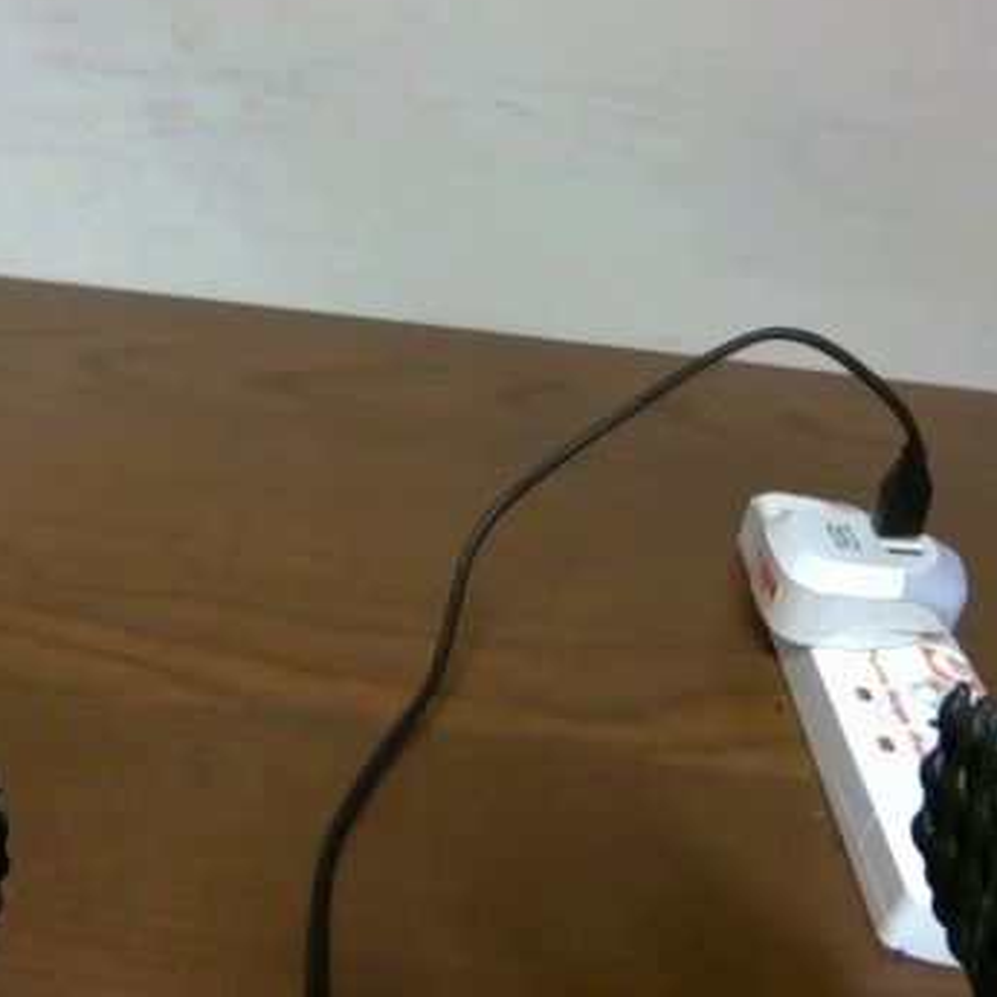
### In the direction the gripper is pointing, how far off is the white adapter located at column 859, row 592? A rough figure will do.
8 in ahead.

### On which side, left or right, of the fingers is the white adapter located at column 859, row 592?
Right, judging by the image.

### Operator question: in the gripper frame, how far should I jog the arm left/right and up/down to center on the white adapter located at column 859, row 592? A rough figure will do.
You'd move 6 in to the right and 4 in down.

